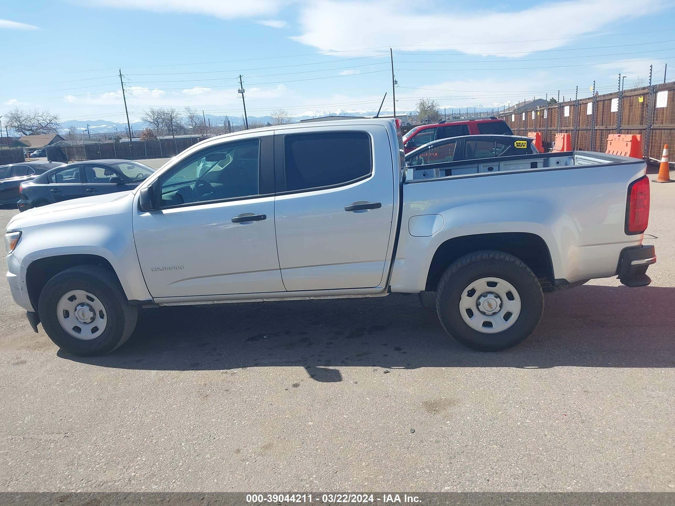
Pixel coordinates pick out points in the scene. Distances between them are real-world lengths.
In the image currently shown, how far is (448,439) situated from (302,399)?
3.66ft

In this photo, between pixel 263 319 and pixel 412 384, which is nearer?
pixel 412 384

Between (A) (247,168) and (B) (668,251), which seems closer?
(A) (247,168)

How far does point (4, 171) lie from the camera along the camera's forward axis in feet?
59.5

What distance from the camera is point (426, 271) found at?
448 centimetres

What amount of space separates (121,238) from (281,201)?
1.45 m

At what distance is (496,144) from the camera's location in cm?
1138

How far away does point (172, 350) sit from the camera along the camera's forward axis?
16.4 ft

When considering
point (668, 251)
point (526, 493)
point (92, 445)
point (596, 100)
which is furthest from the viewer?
point (596, 100)

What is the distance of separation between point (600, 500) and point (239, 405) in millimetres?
2351

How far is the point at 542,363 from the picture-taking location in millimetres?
4234

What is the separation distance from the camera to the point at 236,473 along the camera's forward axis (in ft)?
10.2

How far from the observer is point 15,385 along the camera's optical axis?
4.44m

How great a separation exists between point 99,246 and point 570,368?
13.1 feet

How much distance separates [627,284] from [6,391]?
5.11 metres

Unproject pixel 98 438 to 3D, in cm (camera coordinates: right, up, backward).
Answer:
(-159, -123, -357)

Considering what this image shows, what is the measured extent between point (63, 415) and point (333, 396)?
1976mm

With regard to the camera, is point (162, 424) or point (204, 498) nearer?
point (204, 498)

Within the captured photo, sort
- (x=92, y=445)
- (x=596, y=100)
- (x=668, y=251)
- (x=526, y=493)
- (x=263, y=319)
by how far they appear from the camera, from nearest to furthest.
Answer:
(x=526, y=493)
(x=92, y=445)
(x=263, y=319)
(x=668, y=251)
(x=596, y=100)

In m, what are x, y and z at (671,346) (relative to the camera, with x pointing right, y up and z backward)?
(2.73, -0.76, -4.39)

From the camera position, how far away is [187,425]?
12.0 ft

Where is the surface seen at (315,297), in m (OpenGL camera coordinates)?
(-0.20, -0.39, -4.70)

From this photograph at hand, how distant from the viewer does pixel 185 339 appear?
5.24 meters
